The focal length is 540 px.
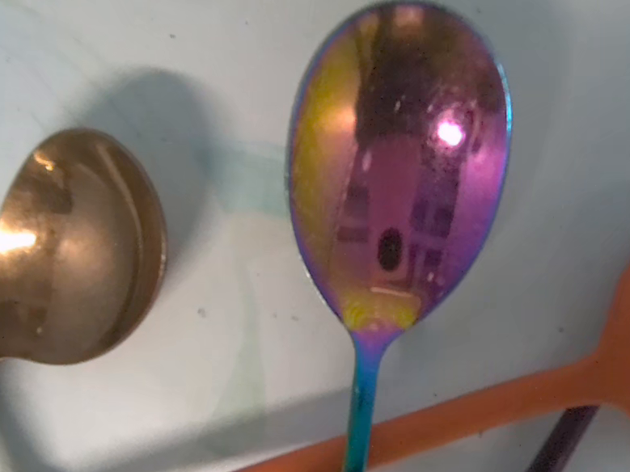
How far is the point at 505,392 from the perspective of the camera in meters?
0.11

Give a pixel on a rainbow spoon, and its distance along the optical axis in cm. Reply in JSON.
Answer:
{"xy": [395, 170], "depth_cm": 9.9}

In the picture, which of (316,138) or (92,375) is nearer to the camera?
(316,138)

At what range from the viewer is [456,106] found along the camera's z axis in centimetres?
9.7

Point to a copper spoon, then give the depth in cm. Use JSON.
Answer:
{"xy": [78, 249], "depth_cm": 11.1}

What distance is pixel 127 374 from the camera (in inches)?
4.97

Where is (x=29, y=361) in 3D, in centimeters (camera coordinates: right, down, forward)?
(-6.9, 2.9, 12.9)

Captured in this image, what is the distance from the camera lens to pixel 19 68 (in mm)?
133

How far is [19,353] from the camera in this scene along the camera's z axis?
0.384 ft

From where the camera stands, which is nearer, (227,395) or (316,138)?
(316,138)

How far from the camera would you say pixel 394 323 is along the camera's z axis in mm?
104

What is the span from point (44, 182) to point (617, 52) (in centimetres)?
12.1

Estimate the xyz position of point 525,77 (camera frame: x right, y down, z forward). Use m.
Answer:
(0.045, -0.031, 0.120)

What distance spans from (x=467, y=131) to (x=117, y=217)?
0.07 meters

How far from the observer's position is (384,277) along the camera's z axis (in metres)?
0.10

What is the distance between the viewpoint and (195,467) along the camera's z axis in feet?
0.40

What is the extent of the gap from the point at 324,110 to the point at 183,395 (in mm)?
69
